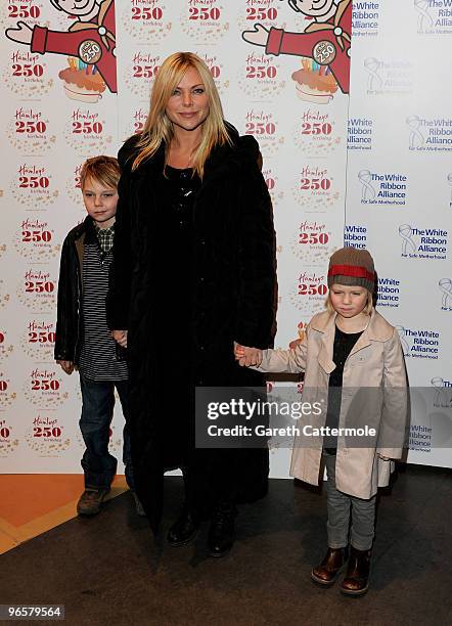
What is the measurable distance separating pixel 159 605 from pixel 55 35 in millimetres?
2600

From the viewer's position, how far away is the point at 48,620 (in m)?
2.66

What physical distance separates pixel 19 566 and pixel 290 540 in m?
1.16

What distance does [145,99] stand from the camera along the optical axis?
11.5ft

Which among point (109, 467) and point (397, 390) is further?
point (109, 467)

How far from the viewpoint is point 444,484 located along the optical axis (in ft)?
12.3

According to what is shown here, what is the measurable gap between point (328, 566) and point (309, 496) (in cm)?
75

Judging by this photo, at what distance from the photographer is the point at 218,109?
288cm

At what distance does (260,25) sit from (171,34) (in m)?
0.42

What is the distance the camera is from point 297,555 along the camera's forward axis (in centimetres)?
309

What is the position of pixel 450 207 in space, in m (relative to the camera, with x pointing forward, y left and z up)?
(3.54, -1.09, 0.52)

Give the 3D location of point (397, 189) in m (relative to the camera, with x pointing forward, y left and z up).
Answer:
(3.57, -0.84, 0.60)

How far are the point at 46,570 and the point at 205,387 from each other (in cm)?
99

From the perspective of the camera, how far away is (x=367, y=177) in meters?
3.57

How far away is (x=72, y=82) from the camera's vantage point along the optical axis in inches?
138

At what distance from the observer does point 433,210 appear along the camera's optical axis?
357cm

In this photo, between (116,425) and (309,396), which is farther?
(116,425)

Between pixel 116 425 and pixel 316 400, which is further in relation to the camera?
pixel 116 425

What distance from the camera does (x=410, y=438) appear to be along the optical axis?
390 centimetres

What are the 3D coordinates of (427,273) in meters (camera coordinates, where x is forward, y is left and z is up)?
(3.65, -1.01, 0.20)

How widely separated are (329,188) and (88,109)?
4.05 ft
